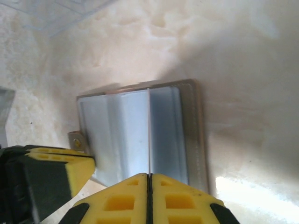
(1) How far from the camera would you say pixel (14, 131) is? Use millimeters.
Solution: 461 millimeters
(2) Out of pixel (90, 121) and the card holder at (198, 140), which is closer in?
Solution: the card holder at (198, 140)
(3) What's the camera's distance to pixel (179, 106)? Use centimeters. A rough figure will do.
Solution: 13 centimeters
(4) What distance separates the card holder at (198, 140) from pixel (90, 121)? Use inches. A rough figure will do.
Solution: 5 inches
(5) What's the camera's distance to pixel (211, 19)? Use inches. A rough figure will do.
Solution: 4 inches
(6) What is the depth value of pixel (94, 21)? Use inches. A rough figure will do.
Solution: 7 inches
